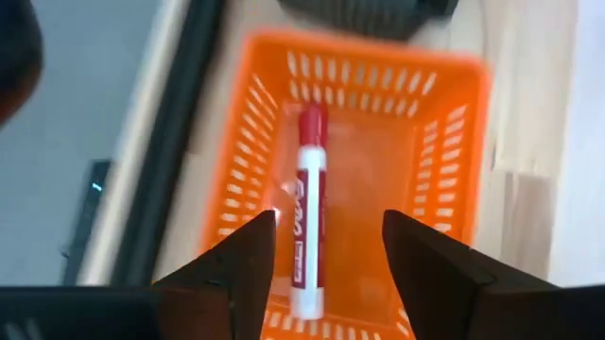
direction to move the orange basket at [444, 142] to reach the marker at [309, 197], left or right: left
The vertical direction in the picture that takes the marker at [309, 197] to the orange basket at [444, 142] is up.
